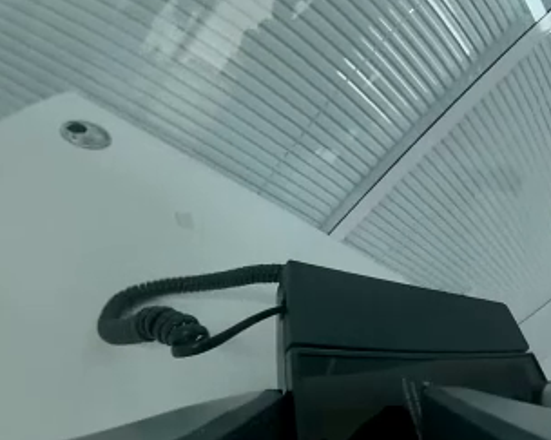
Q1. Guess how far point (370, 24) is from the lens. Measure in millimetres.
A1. 377 millimetres

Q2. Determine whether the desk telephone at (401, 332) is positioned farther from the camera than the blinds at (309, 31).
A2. no

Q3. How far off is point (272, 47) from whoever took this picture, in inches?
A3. 15.9 inches

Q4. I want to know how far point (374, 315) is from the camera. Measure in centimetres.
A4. 10.6 centimetres

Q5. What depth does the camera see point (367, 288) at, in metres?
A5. 0.115 metres

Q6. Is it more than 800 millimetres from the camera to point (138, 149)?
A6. no

